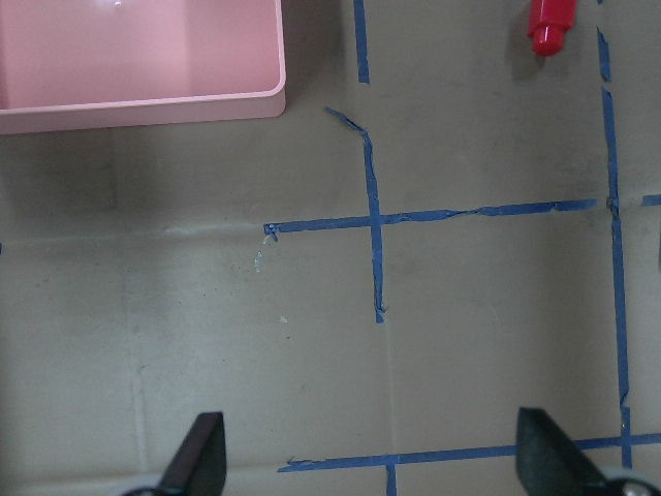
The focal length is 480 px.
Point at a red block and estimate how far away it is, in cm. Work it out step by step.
Position in the image: (546, 28)
Edges: (528, 28), (570, 28)
Size in the image = 570 − 528 = 42 px
Actual size ≈ 3.7 cm
Depth = focal length × actual size / size in the image = 480 × 3.7 / 42 = 42.3 cm
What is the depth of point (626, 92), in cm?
47.1
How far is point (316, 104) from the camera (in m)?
0.47
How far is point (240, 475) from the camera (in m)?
0.48
